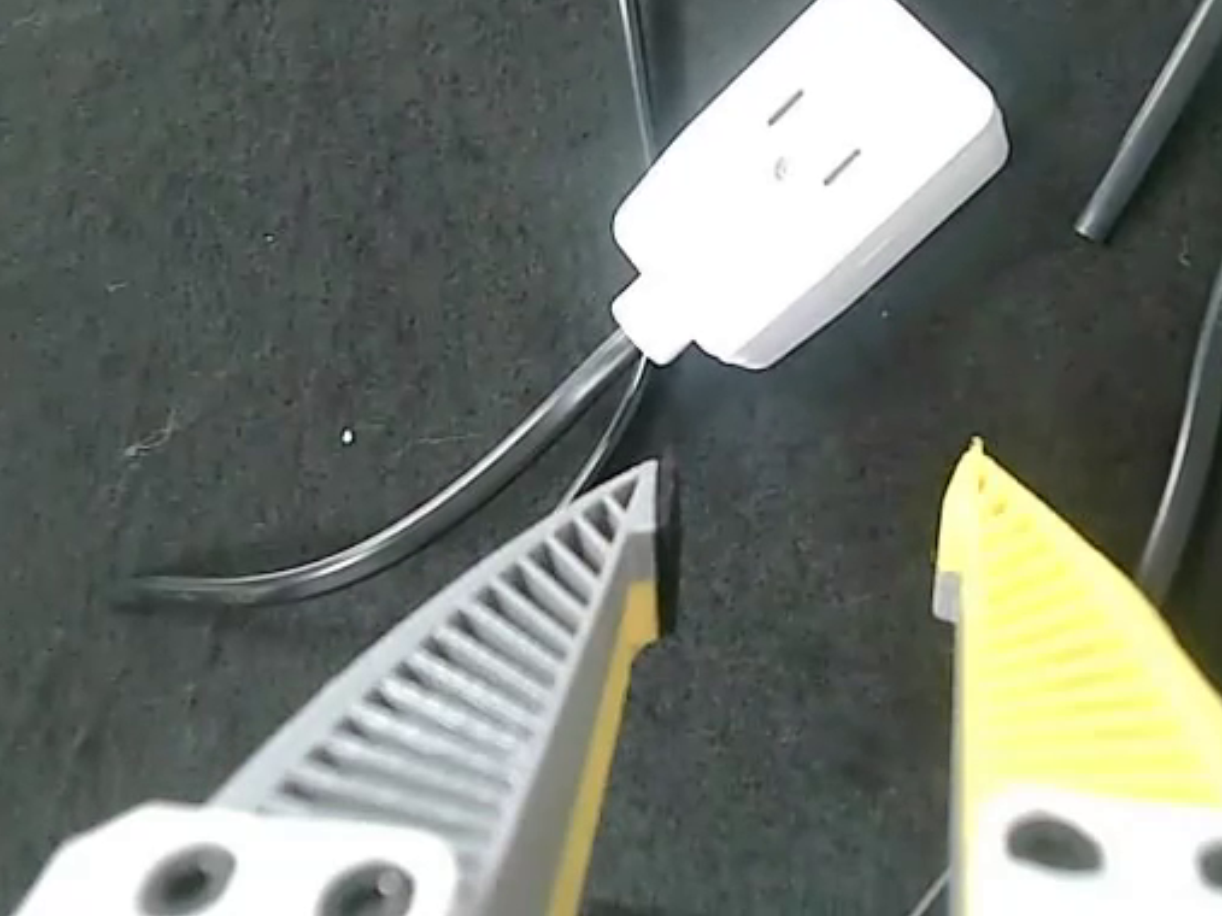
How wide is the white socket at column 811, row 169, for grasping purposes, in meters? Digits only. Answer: 0.033
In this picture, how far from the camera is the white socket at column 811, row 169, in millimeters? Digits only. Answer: 142
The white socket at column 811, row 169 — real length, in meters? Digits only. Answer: 0.056
